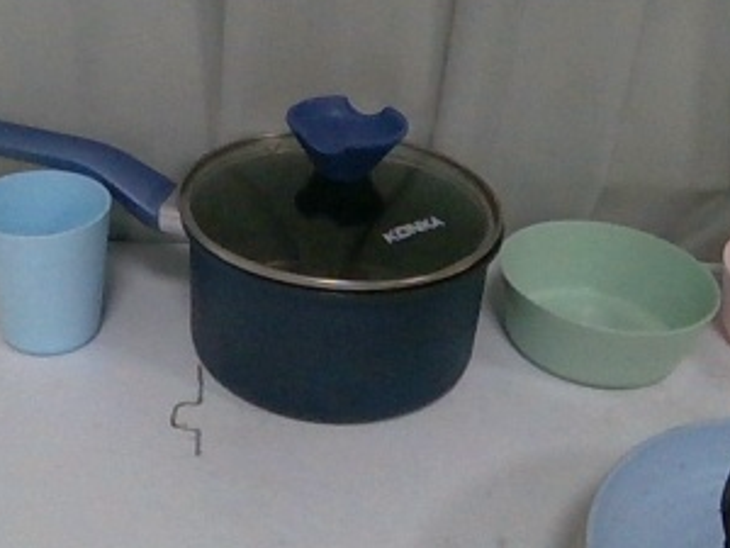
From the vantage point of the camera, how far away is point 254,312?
0.48 metres

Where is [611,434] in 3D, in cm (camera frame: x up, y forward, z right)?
(-8.3, 52.7, 12.5)

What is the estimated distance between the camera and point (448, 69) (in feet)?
1.87

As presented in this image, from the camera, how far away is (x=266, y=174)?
532 mm

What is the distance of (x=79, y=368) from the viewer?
52.4cm

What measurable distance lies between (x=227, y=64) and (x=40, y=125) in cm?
12.0

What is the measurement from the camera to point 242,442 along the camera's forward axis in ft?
1.61

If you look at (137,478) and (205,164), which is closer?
(137,478)

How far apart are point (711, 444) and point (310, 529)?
7.23 inches

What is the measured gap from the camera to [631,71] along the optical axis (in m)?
0.59

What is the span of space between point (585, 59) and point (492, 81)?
52 millimetres

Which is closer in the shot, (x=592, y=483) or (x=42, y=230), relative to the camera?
(x=592, y=483)

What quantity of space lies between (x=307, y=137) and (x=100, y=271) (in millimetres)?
143

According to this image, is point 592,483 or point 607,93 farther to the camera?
point 607,93

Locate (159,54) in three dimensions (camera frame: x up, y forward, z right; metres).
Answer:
(0.126, 0.546, -0.118)

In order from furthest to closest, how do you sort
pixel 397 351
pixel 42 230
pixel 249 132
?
1. pixel 249 132
2. pixel 42 230
3. pixel 397 351

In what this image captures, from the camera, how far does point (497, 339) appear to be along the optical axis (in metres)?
0.59

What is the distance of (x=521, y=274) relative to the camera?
61.2 centimetres

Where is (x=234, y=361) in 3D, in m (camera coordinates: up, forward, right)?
(-0.046, 0.505, -0.069)

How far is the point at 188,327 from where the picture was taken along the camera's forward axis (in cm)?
56.8

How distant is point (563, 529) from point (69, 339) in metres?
0.28

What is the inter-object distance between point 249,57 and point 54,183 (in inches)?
5.22

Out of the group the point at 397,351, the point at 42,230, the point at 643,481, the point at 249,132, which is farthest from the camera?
the point at 249,132
